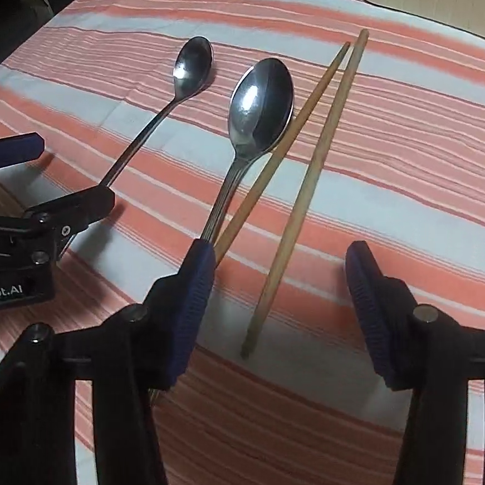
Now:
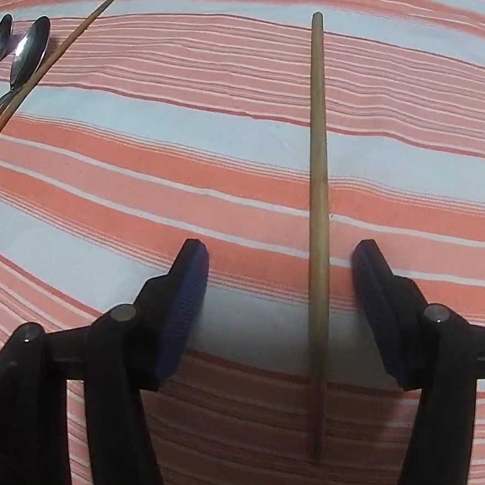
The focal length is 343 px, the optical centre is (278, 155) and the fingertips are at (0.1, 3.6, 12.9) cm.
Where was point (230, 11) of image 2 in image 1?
out of view
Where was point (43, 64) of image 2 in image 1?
[289, 128]
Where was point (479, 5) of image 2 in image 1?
out of view
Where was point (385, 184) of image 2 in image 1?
out of view
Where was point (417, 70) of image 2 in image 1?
out of view
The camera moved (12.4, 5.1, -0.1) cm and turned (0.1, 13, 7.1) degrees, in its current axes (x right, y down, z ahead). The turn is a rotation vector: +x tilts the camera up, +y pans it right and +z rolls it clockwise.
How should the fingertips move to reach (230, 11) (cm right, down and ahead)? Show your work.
In image 1: out of view, so can't triangulate
Estimated depth ≈ 22.2 cm
Right of the camera ≈ -3.4 cm
Down from the camera ≈ -10.0 cm
From the fingertips = (right, down, depth) − fingertips = (-3.4, -10.0, 22.2) − (0.1, 3.6, 12.9) = (-3.5, -13.6, 9.3) cm
Between the fingers? no
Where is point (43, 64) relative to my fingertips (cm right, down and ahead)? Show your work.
In image 1: (289, 128)
Lens distortion: too large to triangulate
Estimated depth ≈ 19.7 cm
Right of the camera ≈ -16.9 cm
Down from the camera ≈ -6.5 cm
From the fingertips = (right, down, depth) − fingertips = (-16.9, -6.5, 19.7) − (0.1, 3.6, 12.9) = (-17.0, -10.1, 6.8) cm
Between the fingers? no
